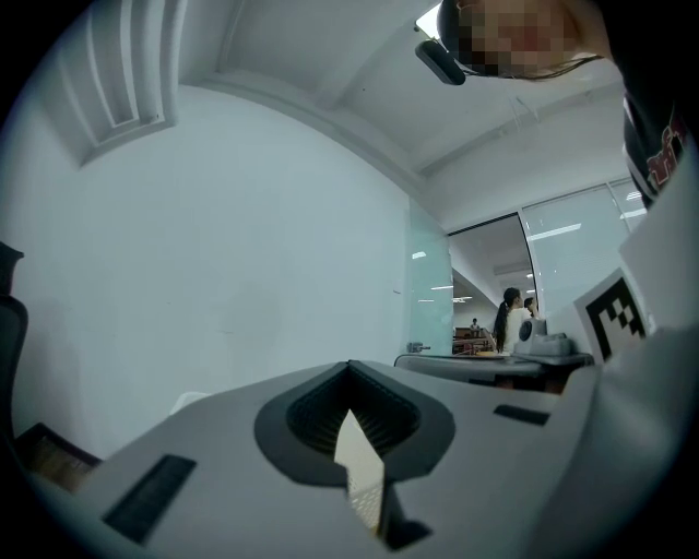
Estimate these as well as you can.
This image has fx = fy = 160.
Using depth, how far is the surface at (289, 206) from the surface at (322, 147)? Around 0.62 meters
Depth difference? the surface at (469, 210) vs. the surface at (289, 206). Around 0.86 meters
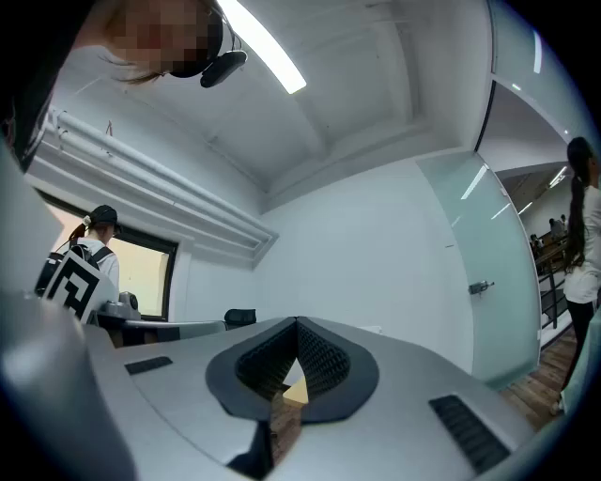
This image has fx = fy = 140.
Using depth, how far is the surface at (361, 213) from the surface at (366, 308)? Around 0.95 meters
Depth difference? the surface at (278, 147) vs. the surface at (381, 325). Around 0.88 meters
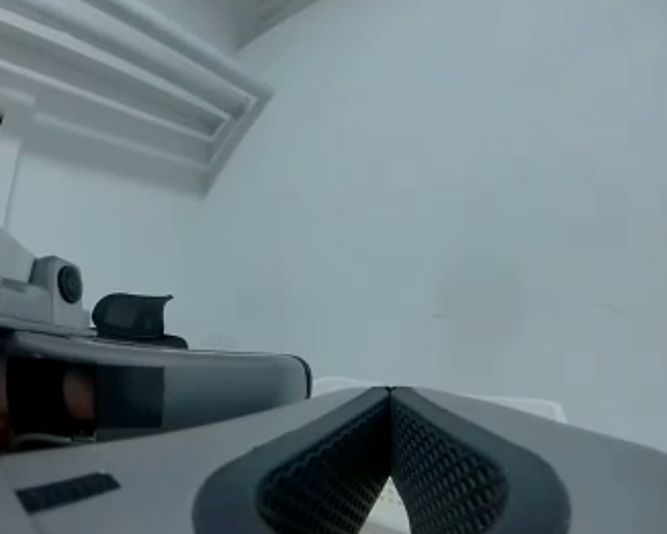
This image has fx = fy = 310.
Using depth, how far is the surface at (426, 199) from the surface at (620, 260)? Around 0.56 meters
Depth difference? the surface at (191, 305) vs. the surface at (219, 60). Around 0.49 meters
